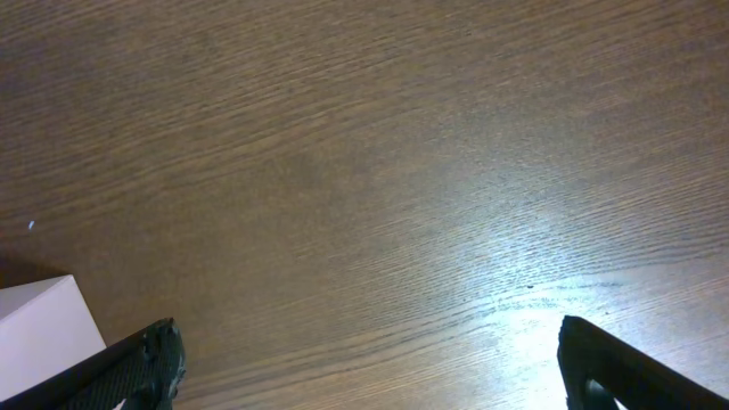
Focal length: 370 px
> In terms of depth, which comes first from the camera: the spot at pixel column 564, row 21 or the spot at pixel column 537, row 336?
spot at pixel column 564, row 21
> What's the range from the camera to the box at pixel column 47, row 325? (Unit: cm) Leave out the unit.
21.4
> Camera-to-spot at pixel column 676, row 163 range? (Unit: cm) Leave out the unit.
25.0
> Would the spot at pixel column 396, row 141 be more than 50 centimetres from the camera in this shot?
nope
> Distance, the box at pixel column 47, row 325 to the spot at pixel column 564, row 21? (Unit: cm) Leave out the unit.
35.5
